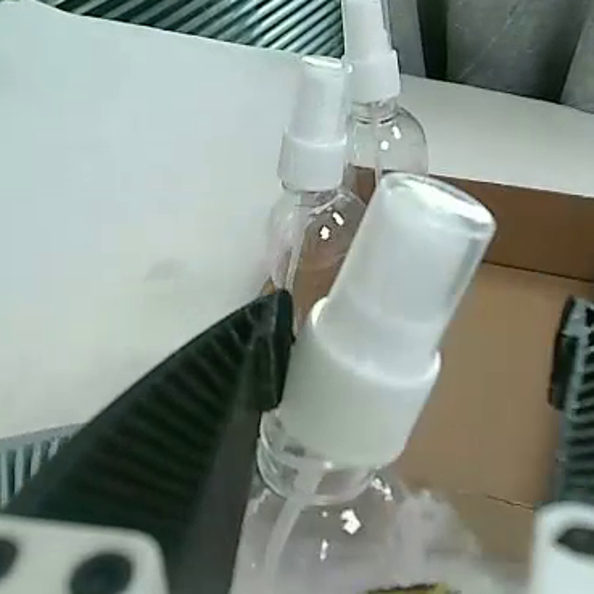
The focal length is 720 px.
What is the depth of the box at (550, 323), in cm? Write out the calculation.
Real size ≈ 14.4 cm
Opposite edges: (509, 559), (573, 194)
Size in the image = √((573 − 509)² + (559 − 194)²) = 371 px
Distance = focal length × real size / size in the image = 720 × 14.4 / 371 = 27.9 cm
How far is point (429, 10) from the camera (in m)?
0.529
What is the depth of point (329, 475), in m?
0.140
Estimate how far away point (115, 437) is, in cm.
9.3
